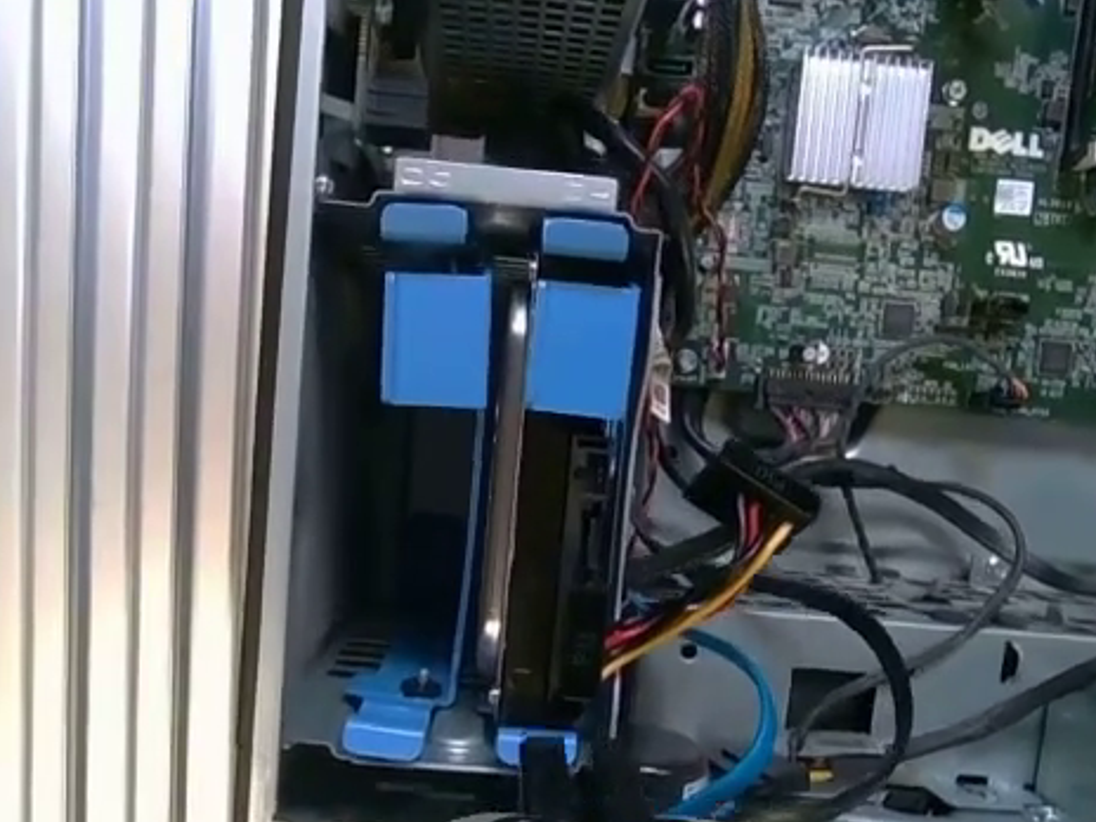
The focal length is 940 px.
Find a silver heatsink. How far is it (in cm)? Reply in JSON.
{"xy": [863, 98], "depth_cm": 31.1}
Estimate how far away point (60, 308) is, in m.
0.343
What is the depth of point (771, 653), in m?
0.254
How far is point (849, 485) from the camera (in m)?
0.324
